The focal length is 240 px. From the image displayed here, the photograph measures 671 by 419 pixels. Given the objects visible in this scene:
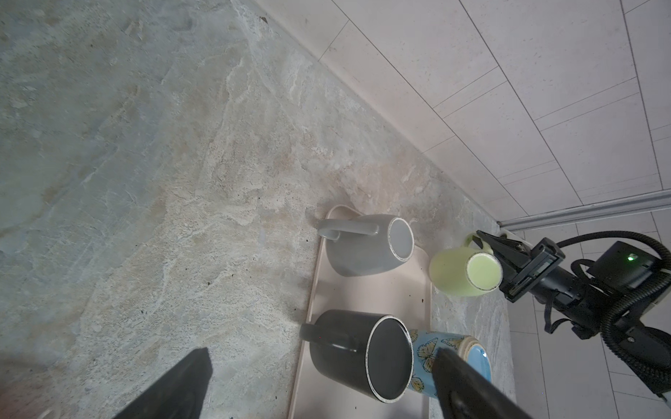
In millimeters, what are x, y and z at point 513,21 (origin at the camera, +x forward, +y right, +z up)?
(390, 263, 260)

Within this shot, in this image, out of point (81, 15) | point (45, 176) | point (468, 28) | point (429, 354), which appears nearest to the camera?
point (45, 176)

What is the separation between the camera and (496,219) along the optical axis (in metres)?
0.873

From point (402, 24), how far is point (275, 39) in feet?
0.672

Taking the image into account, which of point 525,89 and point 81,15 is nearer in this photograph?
point 81,15

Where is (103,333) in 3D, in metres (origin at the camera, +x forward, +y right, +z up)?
(0.188, -0.197, -0.098)

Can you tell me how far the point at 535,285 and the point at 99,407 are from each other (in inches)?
21.96

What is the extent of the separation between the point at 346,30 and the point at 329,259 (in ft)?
1.183

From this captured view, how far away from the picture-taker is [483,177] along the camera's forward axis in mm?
696

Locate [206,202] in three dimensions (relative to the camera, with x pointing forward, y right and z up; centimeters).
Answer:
(26.6, -14.8, 0.7)

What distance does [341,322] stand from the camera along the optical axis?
0.937ft

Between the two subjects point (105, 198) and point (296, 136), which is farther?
point (296, 136)

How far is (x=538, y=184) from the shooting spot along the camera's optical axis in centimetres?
68.5

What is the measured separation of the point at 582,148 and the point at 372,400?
65.4cm

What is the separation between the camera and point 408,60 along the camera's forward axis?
455 mm

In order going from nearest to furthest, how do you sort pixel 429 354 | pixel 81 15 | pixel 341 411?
pixel 81 15 → pixel 341 411 → pixel 429 354

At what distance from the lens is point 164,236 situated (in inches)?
9.19

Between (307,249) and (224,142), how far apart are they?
0.554 feet

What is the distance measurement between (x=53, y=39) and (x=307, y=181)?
285mm

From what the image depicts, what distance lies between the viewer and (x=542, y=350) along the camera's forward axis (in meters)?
0.690

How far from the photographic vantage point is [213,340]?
0.238 metres

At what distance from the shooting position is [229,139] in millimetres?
301

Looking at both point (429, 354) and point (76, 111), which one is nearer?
point (76, 111)
